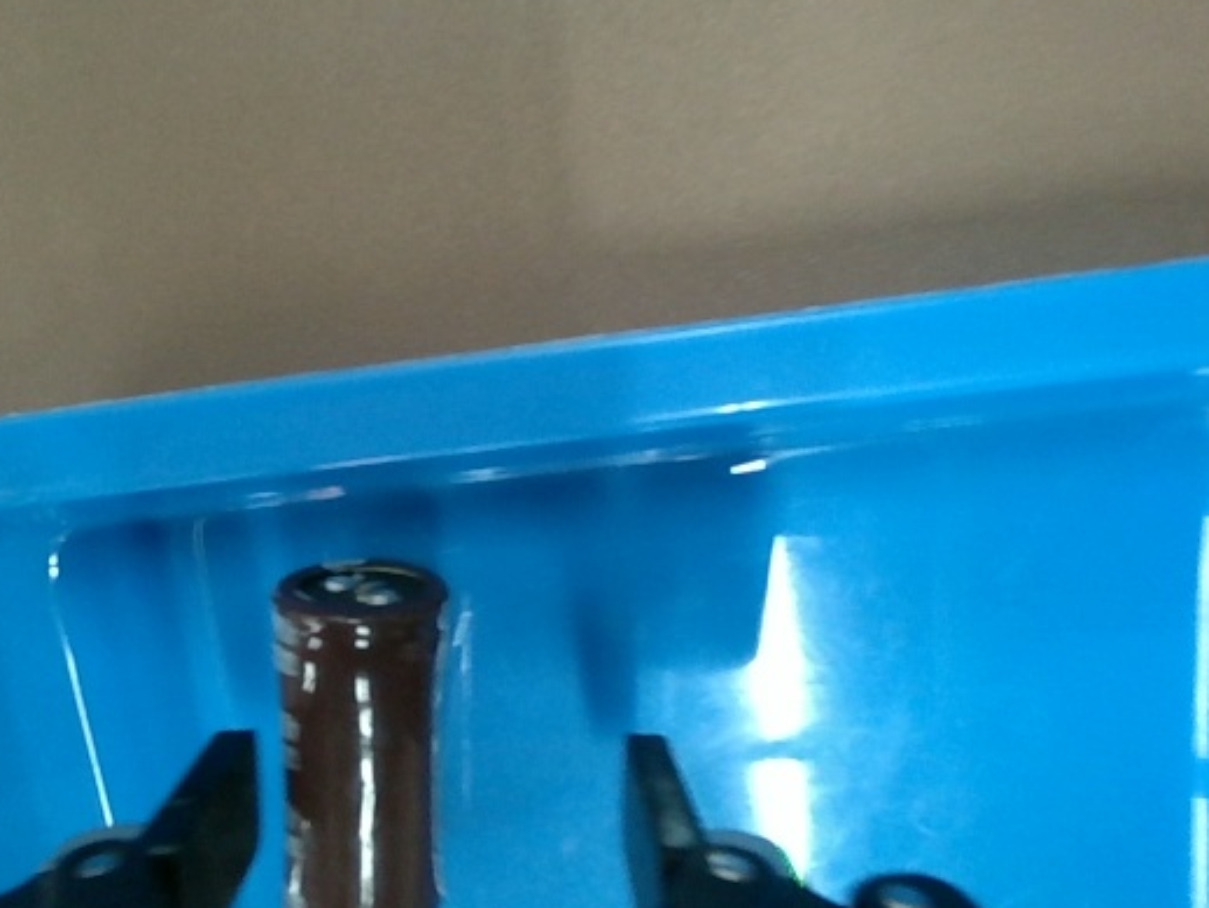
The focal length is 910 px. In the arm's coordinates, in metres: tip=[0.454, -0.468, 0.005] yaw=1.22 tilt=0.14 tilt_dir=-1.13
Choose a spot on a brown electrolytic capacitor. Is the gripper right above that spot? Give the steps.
Brown electrolytic capacitor: at (360, 748)
Going straight down, the gripper lands at: (438, 807)
Offset right in the image: about -0.009 m
Offset up in the image: about 0.020 m
Image right, in the arm's axes = (cos(yaw), sin(yaw)) = (cos(1.22), sin(1.22)) = (0.344, 0.939)
Image up, in the arm's axes = (-sin(yaw), cos(yaw)) = (-0.939, 0.344)
Move = offset right * image right + offset up * image up = -0.009 * (0.344, 0.939) + 0.020 * (-0.939, 0.344) = (-0.022, -0.002) m
New position = tip + move = (0.454, -0.468) + (-0.022, -0.002) = (0.432, -0.470) m
Length of the move = sqrt((-0.022)^2 + (-0.002)^2) = 0.022 m
Lined up (within 0.02 m)? 0.022 >= 0.02, so no
